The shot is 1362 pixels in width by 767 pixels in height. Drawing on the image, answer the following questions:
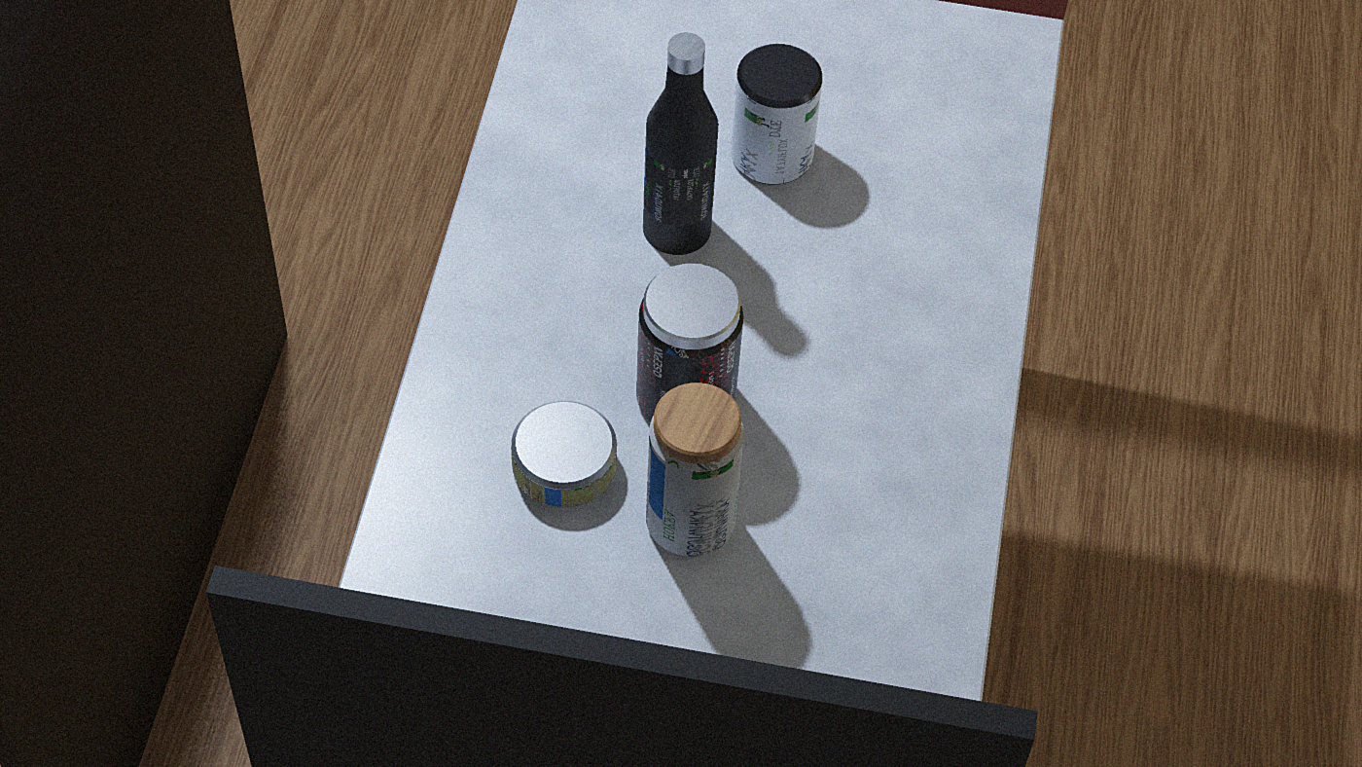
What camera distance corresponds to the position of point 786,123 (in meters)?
2.027

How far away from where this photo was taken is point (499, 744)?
1600 mm

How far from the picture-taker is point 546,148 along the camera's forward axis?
211.4 centimetres

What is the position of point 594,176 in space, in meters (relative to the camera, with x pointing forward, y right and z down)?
(2.097, -0.076, -0.183)

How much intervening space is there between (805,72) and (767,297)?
196 millimetres

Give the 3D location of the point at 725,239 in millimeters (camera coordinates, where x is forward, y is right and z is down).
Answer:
(2061, 39, -125)

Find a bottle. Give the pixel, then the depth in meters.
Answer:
(680,154), 1.940 meters

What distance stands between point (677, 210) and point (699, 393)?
0.264 meters

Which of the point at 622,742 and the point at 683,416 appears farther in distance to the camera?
the point at 683,416

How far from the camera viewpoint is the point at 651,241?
2.051 m

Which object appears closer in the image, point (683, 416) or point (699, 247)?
point (683, 416)

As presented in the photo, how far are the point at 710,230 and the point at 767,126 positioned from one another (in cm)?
10.4

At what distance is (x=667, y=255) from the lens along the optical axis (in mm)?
2049

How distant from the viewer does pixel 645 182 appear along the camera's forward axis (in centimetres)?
200.4

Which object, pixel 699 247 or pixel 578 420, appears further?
pixel 699 247

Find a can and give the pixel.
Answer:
(563,454)

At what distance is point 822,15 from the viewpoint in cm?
221.9

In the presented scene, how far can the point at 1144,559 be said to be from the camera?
109.00 inches

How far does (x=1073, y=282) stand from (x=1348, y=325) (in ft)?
1.140
